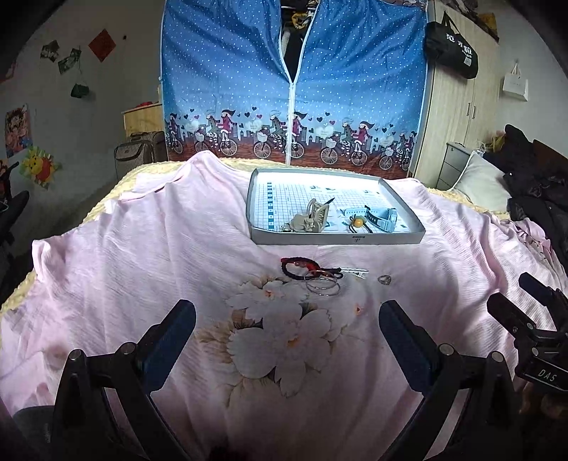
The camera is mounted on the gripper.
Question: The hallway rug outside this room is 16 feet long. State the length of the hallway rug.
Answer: 16 feet

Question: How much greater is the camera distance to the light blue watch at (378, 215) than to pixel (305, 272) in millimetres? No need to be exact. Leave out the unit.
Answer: 127

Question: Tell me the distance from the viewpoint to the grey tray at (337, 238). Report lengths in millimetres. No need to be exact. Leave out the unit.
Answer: 354

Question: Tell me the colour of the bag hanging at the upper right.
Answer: The hanging bag is black.

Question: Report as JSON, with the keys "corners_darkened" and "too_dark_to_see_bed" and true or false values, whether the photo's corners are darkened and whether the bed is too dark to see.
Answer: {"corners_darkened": true, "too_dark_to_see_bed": false}

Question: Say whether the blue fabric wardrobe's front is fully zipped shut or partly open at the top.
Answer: Partly open at the top

